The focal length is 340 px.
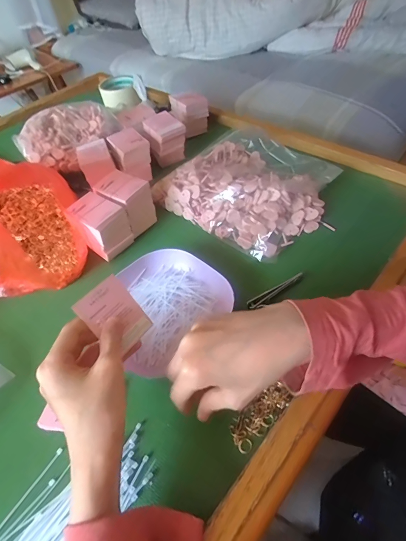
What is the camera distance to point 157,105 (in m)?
0.72

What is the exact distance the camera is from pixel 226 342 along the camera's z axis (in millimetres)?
253

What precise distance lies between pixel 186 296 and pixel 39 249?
0.24 meters

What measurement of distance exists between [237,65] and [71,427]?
131.7 centimetres

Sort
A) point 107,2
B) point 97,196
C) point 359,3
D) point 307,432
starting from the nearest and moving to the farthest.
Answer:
1. point 307,432
2. point 97,196
3. point 359,3
4. point 107,2

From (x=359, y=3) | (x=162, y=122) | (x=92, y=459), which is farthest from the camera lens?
(x=359, y=3)

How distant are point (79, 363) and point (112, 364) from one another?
44 millimetres

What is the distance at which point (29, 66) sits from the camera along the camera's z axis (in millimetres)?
1462

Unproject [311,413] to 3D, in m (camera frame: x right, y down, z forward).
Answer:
(0.094, 0.124, 0.296)

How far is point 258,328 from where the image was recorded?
255 mm

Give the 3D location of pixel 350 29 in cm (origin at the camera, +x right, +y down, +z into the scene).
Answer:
(51.9, -85.4, 112.9)

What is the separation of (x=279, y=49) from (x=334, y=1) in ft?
0.83

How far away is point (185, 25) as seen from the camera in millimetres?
1195

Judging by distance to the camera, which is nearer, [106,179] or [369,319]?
[369,319]

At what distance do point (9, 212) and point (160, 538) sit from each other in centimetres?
47.0

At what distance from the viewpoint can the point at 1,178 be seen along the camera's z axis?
33.1 cm

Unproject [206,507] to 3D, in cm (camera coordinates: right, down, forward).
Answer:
(0.3, 19.1, 28.3)

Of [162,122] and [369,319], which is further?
[162,122]

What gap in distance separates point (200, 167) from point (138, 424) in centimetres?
35.0

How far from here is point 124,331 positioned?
0.31m

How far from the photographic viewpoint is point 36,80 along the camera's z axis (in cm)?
149.8

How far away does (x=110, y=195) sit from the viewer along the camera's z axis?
45.3cm

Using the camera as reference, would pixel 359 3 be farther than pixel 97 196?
Yes
